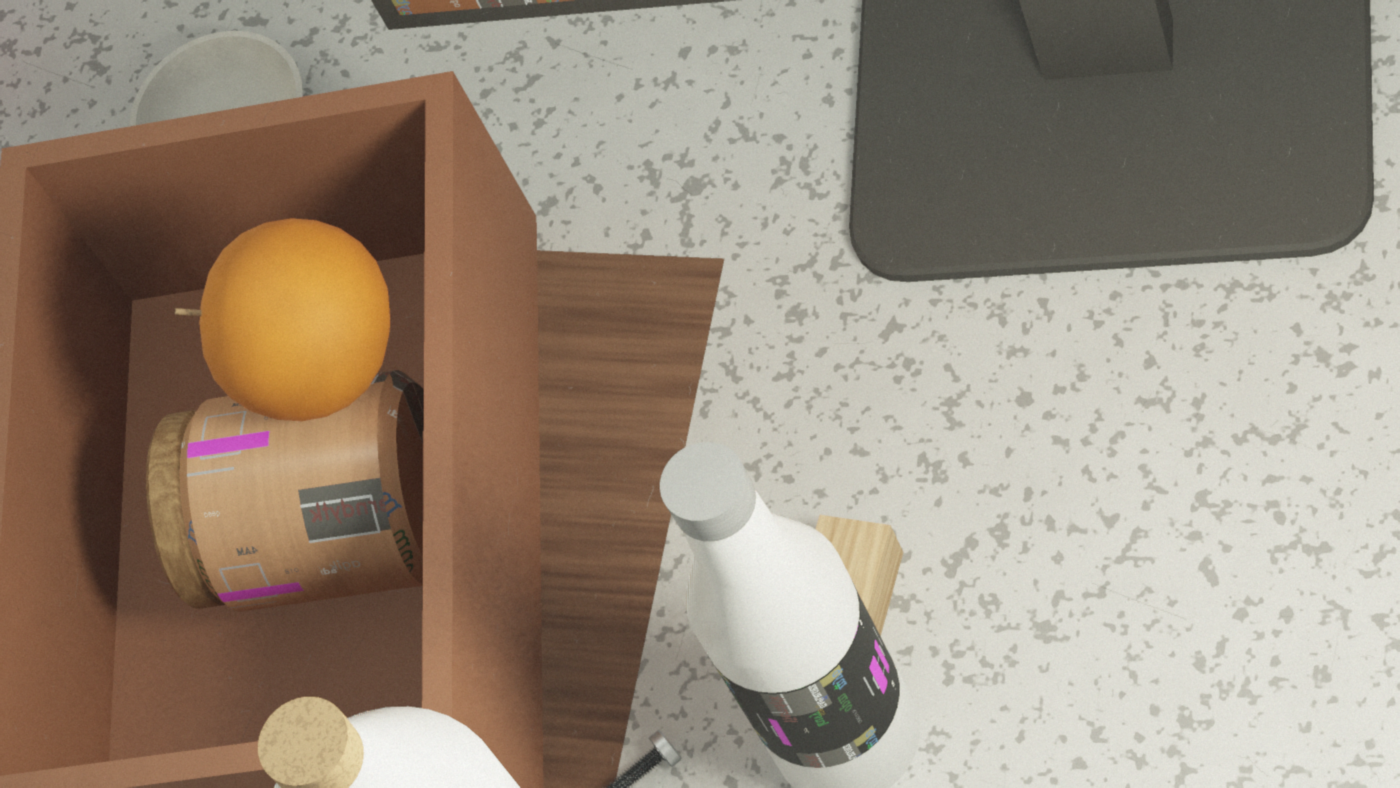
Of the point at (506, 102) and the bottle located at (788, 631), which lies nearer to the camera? The bottle located at (788, 631), by the look of it.
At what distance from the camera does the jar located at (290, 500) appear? Around 145 cm.
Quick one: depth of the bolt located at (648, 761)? The camera is 144 cm from the bolt located at (648, 761).
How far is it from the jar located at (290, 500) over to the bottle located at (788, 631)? It's about 25 cm.
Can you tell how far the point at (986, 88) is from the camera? I'd estimate 154 cm.
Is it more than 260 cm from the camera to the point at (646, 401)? no
